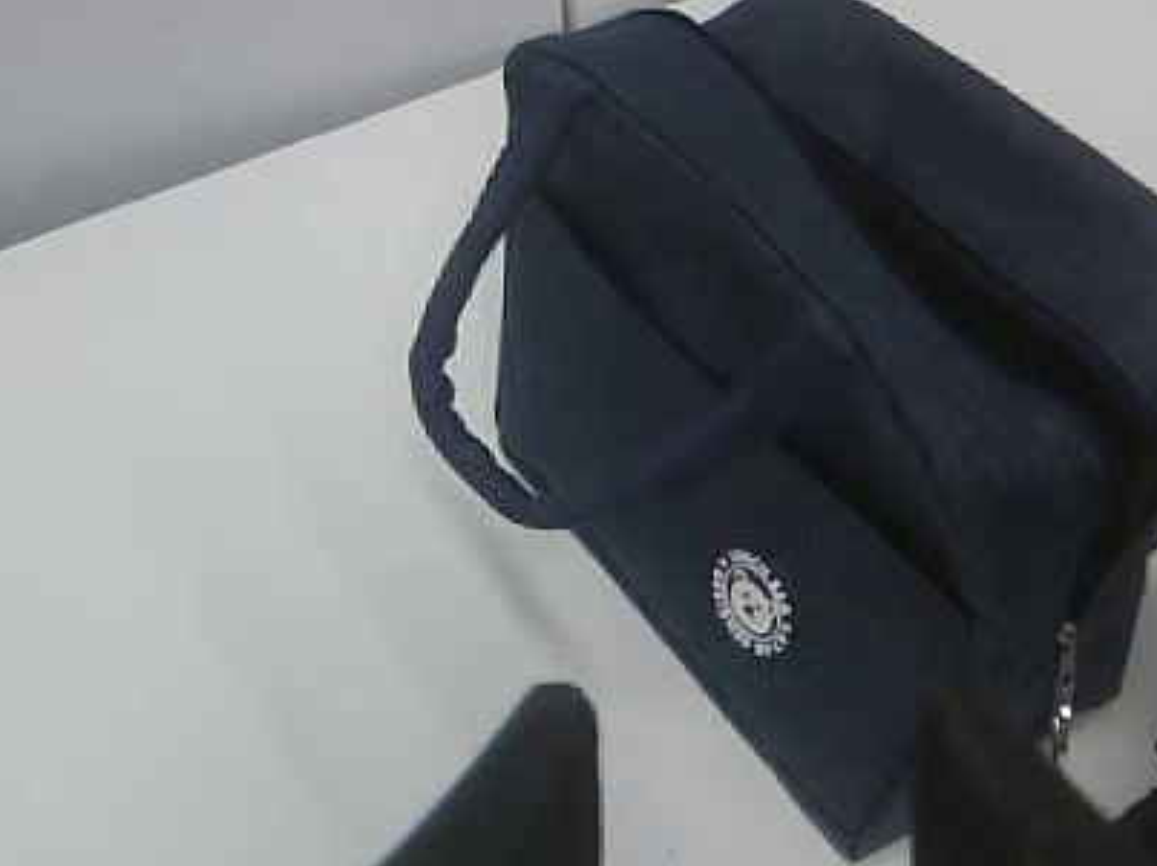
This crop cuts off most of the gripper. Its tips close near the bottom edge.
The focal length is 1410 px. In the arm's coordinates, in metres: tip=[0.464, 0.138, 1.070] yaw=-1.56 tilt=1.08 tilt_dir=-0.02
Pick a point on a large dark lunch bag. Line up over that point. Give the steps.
Large dark lunch bag: at (876, 386)
Where the gripper would land: below the image
Error right in the image ≈ 0.039 m
Error up in the image ≈ 0.170 m
Image right, in the arm's axes = (cos(yaw), sin(yaw)) = (cos(-1.56), sin(-1.56)) = (0.011, -1.000)
Image up, in the arm's axes = (-sin(yaw), cos(yaw)) = (1.000, 0.011)
Move = error right × image right + error up × image up = 0.039 × (0.011, -1.000) + 0.170 × (1.000, 0.011) = (0.170, -0.037) m
Target = tip + move = (0.464, 0.138) + (0.170, -0.037) = (0.634, 0.101) m
Length of the move = √(0.170² + (-0.037)²) = 0.174 m
Lined up to begin with (within 0.02 m)? 0.174 ≥ 0.02, so no
